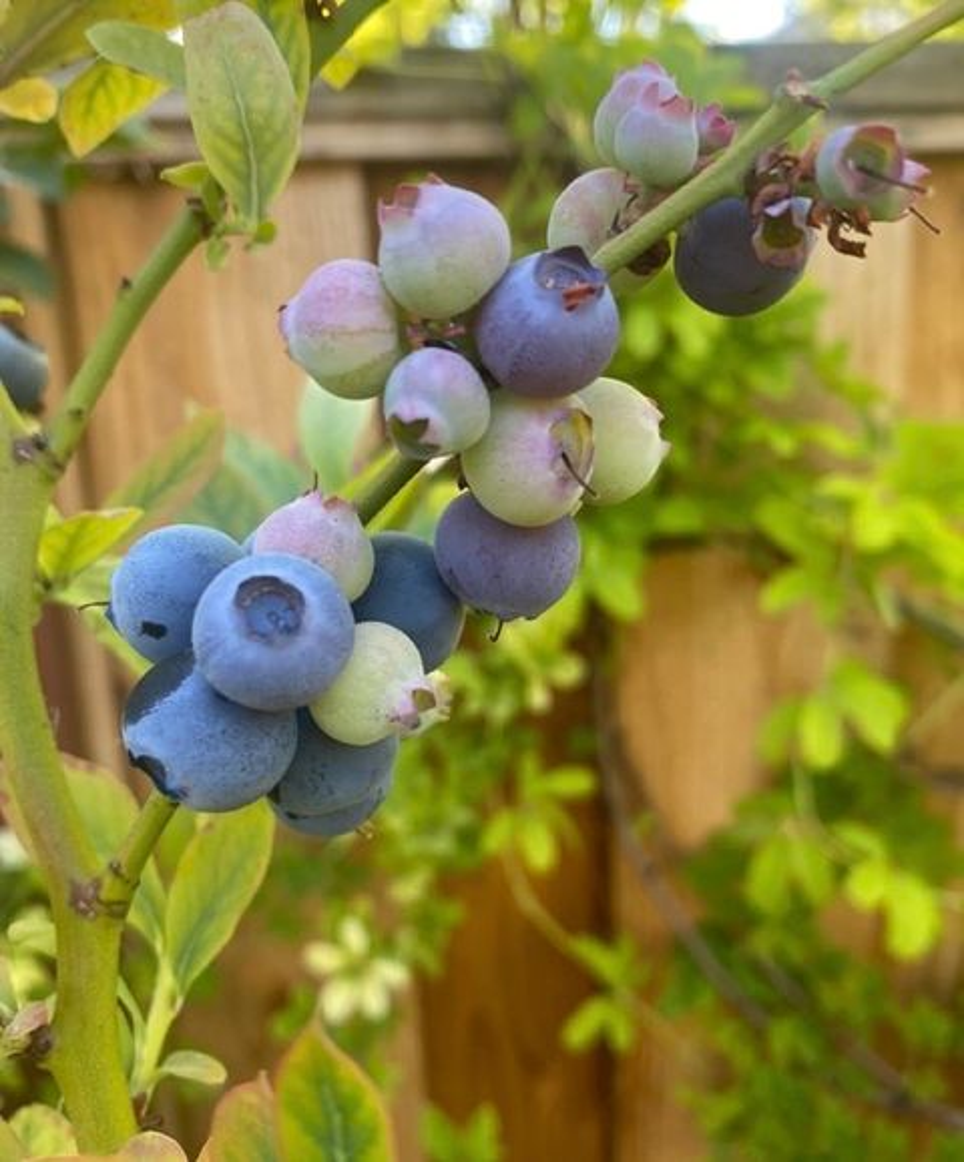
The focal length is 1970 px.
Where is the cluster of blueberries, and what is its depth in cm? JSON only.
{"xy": [476, 394], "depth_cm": 15.8}
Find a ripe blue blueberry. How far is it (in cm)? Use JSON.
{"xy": [203, 739], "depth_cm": 16.6}
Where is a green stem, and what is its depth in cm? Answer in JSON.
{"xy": [121, 332], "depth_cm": 19.8}
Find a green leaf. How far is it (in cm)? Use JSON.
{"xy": [215, 888], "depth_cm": 22.8}
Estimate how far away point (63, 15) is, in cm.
20.5
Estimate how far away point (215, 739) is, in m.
0.166
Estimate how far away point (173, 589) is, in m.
0.174
